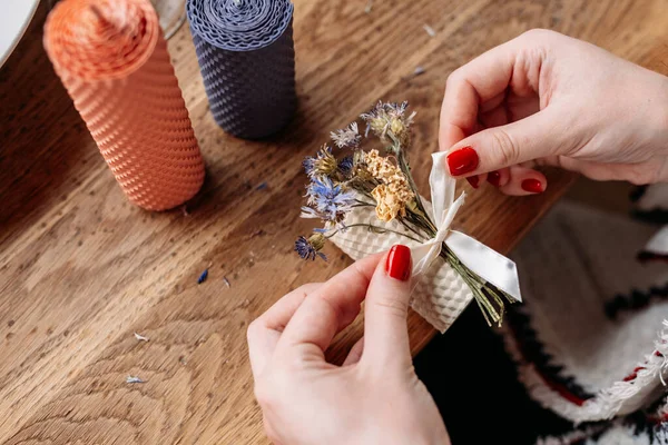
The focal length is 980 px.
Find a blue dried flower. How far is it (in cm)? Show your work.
Pixel: (327, 200)
Edge pixels: (306, 196), (352, 205)
Apparent size = √((352 - 306)² + (205 - 196)²) = 47 px
True size ≈ 2.4 cm
Depth = focal length · true size / apparent size = 980 · 2.4 / 47 = 50.0 cm
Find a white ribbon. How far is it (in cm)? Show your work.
Pixel: (459, 239)
Edge pixels: (432, 155), (518, 300)
Apparent size = √((518 - 432)² + (300 - 155)²) = 169 px
True size ≈ 8.9 cm
Depth = focal length · true size / apparent size = 980 · 8.9 / 169 = 51.6 cm
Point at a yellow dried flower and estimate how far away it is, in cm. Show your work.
Pixel: (387, 187)
Edge pixels: (374, 150), (399, 215)
Apparent size = √((399 - 374)² + (215 - 150)²) = 70 px
True size ≈ 3.5 cm
Depth = focal length · true size / apparent size = 980 · 3.5 / 70 = 49.0 cm
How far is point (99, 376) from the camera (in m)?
0.536
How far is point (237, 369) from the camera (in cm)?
54.0
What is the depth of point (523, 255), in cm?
73.8
